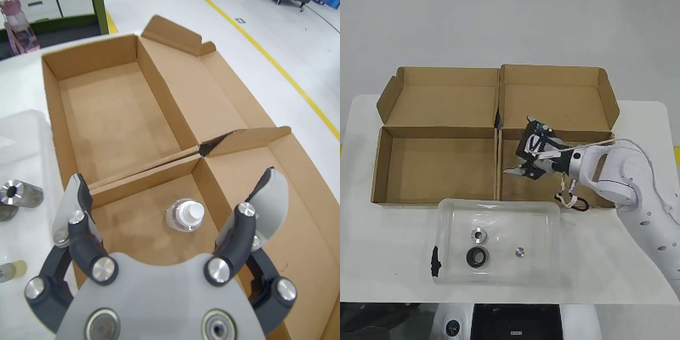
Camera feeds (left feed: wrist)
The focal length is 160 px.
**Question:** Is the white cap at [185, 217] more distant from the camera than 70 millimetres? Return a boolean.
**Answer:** true

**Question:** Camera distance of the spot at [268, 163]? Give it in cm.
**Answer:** approximately 31.7 centimetres

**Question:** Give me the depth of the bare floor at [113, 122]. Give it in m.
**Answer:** approximately 0.324 metres

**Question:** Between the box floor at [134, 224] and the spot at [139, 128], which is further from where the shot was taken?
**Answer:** the spot at [139, 128]

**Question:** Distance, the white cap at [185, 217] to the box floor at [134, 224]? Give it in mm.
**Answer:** approximately 139 millimetres

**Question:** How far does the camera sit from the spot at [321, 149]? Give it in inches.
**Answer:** approximately 46.1 inches

